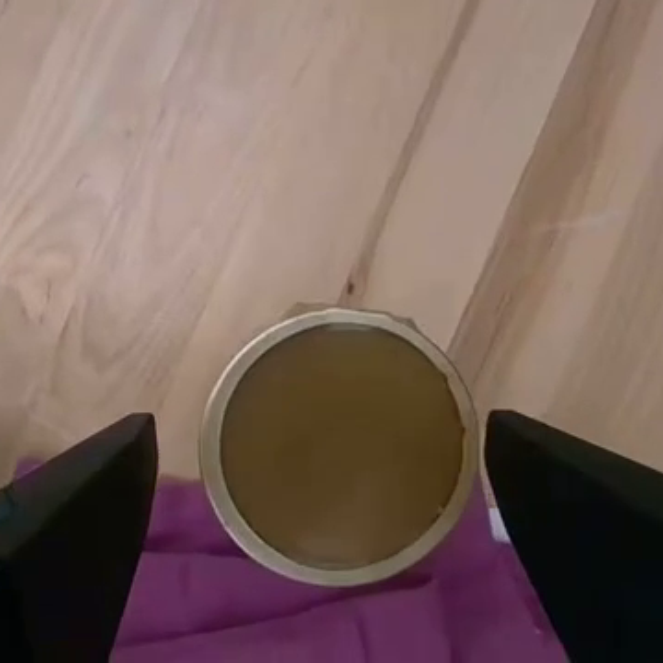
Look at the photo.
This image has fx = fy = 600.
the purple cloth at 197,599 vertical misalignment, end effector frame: down: 103 mm
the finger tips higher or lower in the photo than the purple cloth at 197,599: higher
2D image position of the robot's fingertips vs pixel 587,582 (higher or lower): higher
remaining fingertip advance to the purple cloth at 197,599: 69 mm
